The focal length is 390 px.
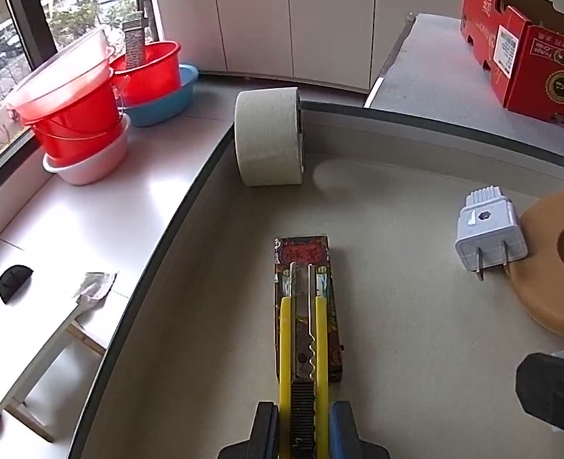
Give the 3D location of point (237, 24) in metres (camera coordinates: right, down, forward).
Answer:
(-0.168, -0.775, 1.287)

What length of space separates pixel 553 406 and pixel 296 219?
0.14 m

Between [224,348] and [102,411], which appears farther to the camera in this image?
[224,348]

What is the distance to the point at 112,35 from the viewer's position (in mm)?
1302

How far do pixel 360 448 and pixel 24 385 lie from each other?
0.76m

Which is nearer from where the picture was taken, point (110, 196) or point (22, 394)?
point (22, 394)

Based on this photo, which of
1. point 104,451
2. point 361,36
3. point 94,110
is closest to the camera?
point 104,451

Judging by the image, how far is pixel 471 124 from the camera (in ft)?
0.88

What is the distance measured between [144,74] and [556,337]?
136.7 centimetres

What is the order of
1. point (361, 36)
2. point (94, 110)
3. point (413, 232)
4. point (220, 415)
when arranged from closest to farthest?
1. point (220, 415)
2. point (413, 232)
3. point (94, 110)
4. point (361, 36)

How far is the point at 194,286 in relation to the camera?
164 mm

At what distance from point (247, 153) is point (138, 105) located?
1.26 meters

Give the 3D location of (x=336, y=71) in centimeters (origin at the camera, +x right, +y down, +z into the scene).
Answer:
(18.0, -56.8, 127.7)

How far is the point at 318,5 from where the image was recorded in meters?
1.11

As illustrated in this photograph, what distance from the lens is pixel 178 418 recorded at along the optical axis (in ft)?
0.42

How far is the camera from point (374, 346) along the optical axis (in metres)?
0.14

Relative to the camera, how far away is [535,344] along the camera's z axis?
137mm

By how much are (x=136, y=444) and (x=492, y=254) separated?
0.17 metres

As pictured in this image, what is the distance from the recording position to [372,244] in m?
0.18

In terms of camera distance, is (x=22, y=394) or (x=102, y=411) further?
(x=22, y=394)

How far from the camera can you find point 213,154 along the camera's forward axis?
18.3cm

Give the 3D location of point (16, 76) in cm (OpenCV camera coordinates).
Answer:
(-92.9, -60.8, 105.7)

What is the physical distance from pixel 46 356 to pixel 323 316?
0.69 metres
